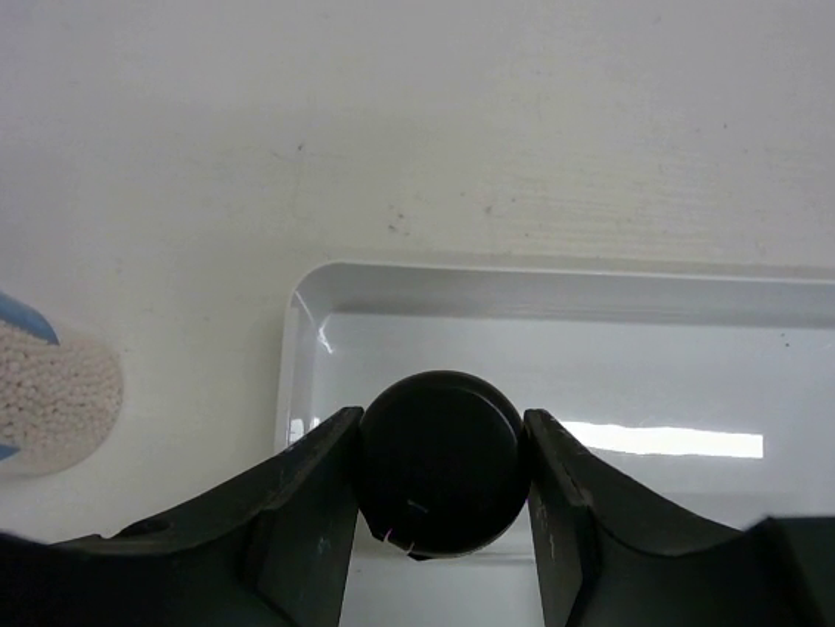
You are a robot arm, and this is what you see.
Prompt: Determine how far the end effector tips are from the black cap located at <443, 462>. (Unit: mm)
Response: 23

